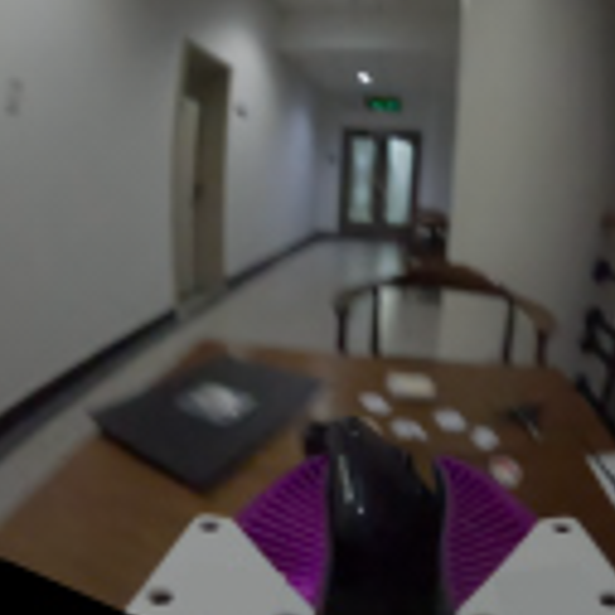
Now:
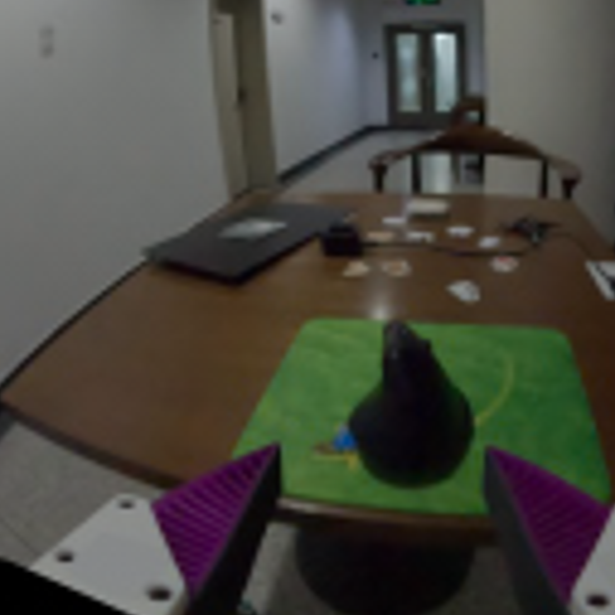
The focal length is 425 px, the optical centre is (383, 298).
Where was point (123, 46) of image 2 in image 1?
[87, 120]
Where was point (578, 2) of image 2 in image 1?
[558, 128]
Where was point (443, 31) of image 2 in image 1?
[400, 139]
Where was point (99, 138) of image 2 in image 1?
[51, 219]
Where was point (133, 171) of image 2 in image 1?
[81, 261]
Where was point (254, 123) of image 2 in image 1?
[206, 222]
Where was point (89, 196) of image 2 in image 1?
[35, 281]
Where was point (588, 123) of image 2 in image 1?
[556, 258]
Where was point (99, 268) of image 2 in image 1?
[39, 360]
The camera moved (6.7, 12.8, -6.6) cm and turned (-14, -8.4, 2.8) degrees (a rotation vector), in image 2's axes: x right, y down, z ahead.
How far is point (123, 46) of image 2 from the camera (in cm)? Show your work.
In image 1: (87, 120)
Lens distortion: too large to triangulate
Depth by eye ≈ 165.1 cm
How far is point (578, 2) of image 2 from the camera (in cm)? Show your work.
In image 1: (558, 128)
Lens distortion: too large to triangulate
Depth by eye ≈ 115.3 cm
